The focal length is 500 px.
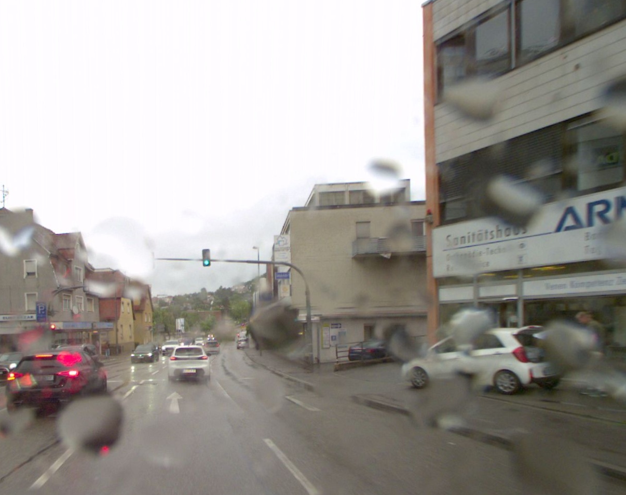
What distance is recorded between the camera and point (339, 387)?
1557 centimetres

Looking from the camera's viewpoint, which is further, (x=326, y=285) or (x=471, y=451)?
(x=326, y=285)

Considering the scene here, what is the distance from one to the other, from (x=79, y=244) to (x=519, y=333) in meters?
42.9

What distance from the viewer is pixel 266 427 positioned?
27.7 feet

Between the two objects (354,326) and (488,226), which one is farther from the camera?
(354,326)

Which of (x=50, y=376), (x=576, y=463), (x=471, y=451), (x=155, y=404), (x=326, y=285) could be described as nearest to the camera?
(x=576, y=463)

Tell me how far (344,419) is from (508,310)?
31.0 feet

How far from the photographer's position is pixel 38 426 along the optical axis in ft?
28.3

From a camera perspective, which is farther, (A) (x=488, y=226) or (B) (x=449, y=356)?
(A) (x=488, y=226)

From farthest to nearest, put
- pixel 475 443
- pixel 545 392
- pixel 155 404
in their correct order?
pixel 545 392
pixel 155 404
pixel 475 443

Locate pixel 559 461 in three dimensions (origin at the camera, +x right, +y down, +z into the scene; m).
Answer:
(2.88, 2.59, 6.68)

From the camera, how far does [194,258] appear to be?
96.2ft

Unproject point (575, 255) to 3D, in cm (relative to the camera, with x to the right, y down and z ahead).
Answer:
(601, 36, 1434)

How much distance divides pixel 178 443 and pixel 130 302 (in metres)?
63.6

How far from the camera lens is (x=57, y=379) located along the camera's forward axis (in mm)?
9217

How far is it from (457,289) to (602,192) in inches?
167

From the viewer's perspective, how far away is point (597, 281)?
1416 cm

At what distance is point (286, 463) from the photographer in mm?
6101

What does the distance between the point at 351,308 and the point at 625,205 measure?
24.7m

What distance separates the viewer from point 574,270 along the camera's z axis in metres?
17.8

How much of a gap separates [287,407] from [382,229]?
28.2 m

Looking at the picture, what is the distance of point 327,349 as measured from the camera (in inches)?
1174

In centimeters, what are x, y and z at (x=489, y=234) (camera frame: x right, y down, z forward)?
(459, -21, 1597)
